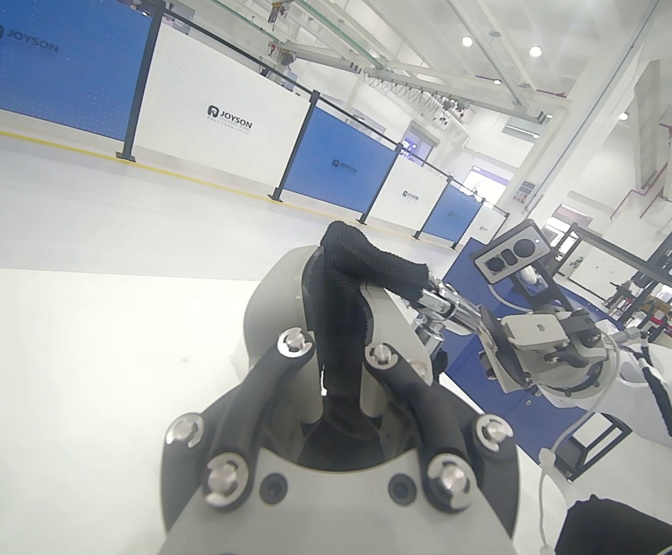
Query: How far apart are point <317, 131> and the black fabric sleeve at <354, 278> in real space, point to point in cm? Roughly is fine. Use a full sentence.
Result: The estimated distance from the black fabric sleeve at <354, 278> to point <317, 131> is 371 cm.
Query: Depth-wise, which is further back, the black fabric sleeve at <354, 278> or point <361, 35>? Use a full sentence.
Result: Comparing the black fabric sleeve at <354, 278> with point <361, 35>, the object at greater depth is point <361, 35>.
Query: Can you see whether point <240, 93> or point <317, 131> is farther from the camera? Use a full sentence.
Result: Of point <240, 93> and point <317, 131>, the one with the larger depth is point <317, 131>.
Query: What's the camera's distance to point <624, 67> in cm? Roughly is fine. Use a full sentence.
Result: The estimated depth of point <624, 67> from the camera is 360 cm.
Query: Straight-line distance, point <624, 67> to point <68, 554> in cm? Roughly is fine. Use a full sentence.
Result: Between point <624, 67> and point <68, 554>, the distance is 603 cm.
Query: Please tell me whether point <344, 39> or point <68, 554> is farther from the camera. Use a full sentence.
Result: When point <344, 39> and point <68, 554> are compared by camera distance, the farther is point <344, 39>.
